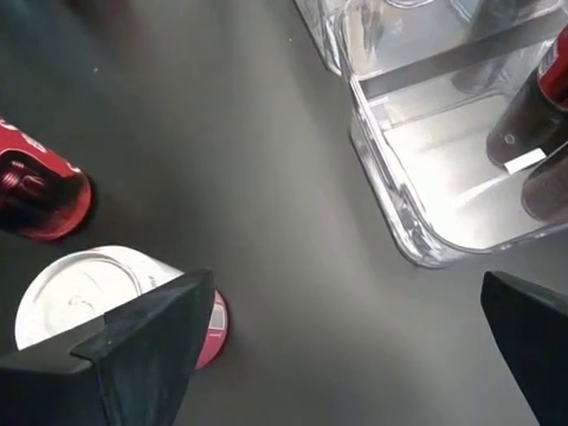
How far does the surface at <256, 321> lie from the point of view of this shot in metres? Answer: about 0.276 m
Depth reading at the surface at <271, 149> in metres? Answer: about 0.317 m
How big is the depth gap between the surface at <165, 44> and the surface at <514, 356> in metres? Answer: about 0.279 m
For the log: distance between the surface at <121, 383> and the surface at <256, 321> in metres? Answer: about 0.216 m
Compared with the surface at <121, 383>, is the surface at <529, 228> farther from the camera? Answer: yes
Tell me the distance from the viewpoint to the surface at <562, 39>. (Unit: metres) Answer: about 0.253 m
Judging from the image, how far is the surface at <271, 149> from the surface at <562, 39> in metres? Answer: about 0.226 m
